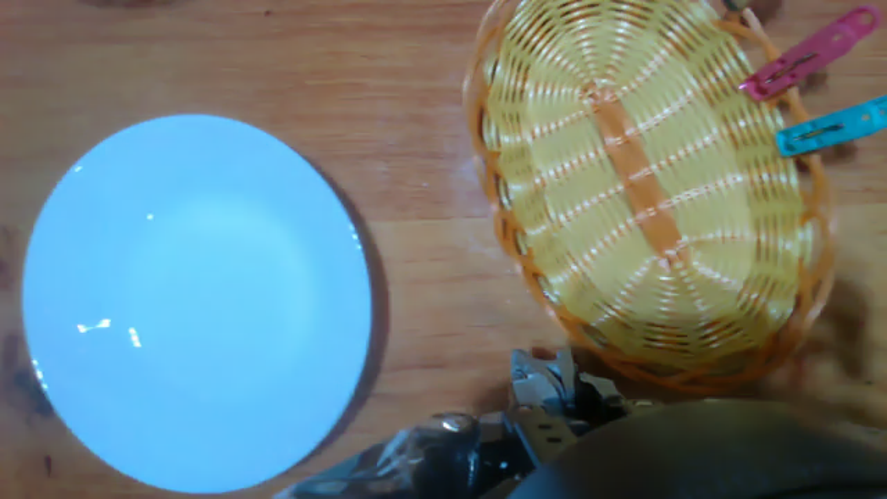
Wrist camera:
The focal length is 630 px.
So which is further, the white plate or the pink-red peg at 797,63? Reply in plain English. My answer is the white plate.
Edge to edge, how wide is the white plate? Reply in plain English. About 195 mm across.
